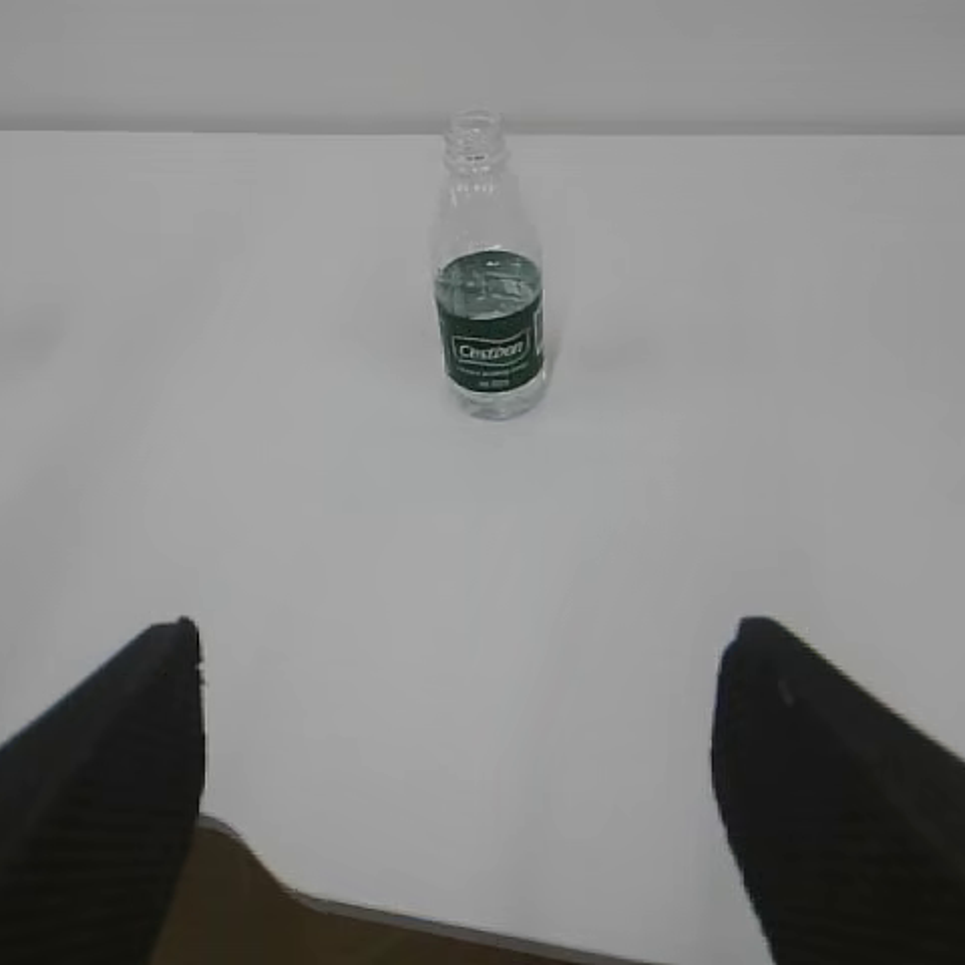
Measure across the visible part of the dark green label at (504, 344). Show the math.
Actual size ≈ 5.3 cm
Edge pixels: (444, 351), (540, 341)
Apparent size = √((540 - 444)² + (351 - 341)²) = 97 px
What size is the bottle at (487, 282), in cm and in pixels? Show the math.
Actual size ≈ 17.3 cm
Edge pixels: (477, 111), (496, 420)
Apparent size = √((496 - 477)² + (420 - 111)²) = 310 px
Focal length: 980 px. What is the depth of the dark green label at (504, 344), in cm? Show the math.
Depth = focal length × actual size / apparent size = 980 × 5.3 / 97 = 53.5 cm
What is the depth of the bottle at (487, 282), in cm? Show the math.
Depth = focal length × actual size / apparent size = 980 × 17.3 / 310 = 54.7 cm
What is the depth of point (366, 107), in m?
0.811
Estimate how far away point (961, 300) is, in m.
0.597
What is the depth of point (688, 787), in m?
0.408
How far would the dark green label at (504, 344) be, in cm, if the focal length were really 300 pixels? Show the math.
Depth = focal length × actual size / apparent size = 300 × 5.3 / 97 = 16.4 cm
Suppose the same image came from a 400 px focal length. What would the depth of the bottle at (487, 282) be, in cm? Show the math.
Depth = focal length × actual size / apparent size = 400 × 17.3 / 310 = 22.3 cm
